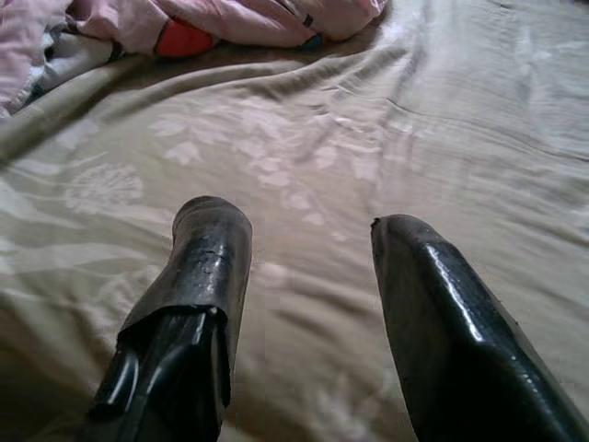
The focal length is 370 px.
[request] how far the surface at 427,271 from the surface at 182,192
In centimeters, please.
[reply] About 24.9 cm
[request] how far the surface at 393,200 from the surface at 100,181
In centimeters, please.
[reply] About 23.9 cm
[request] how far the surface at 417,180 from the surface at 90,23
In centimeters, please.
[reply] About 34.3 cm
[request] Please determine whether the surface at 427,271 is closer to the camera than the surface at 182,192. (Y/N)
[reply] Y
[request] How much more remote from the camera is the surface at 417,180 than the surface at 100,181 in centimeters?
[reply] About 4.9 cm
